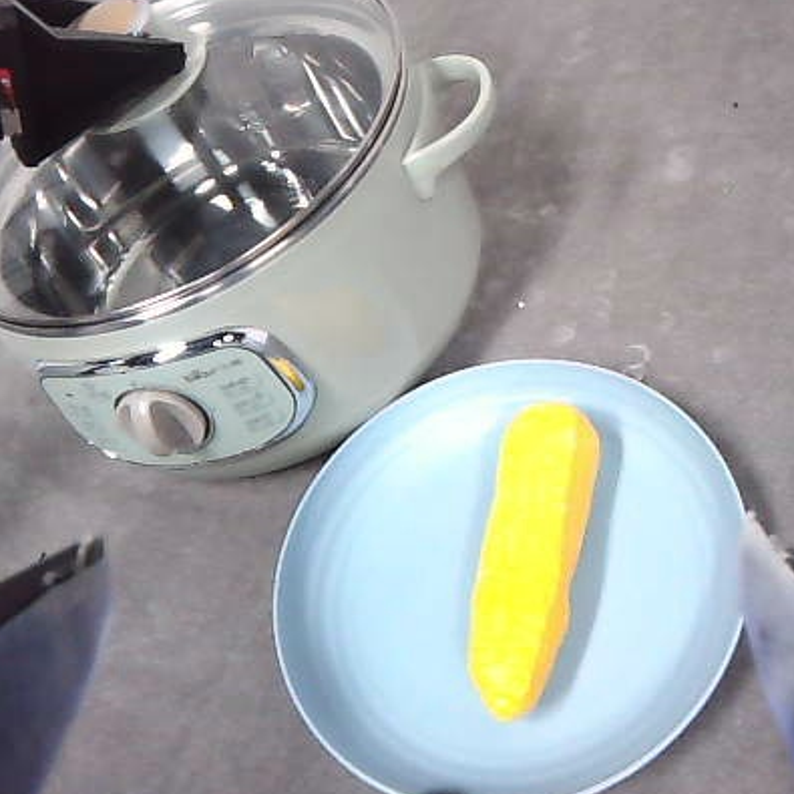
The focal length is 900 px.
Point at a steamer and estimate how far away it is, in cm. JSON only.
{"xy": [358, 292], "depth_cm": 39.6}
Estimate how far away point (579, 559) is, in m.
0.383
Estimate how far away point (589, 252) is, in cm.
49.5
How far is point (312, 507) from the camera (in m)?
0.425
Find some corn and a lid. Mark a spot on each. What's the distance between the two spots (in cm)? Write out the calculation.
Corn: pixel (537, 551), depth ≈ 35.4 cm
Lid: pixel (238, 131), depth ≈ 53.6 cm
Offset across the image ≈ 26.6 cm
Depth offset = 53.6 - 35.4 = 18.2 cm
Straight-line distance = √(offset across the image² + depth offset²) = √(26.6² + 18.2²) = 32.2 cm
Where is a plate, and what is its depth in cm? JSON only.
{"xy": [378, 654], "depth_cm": 38.4}
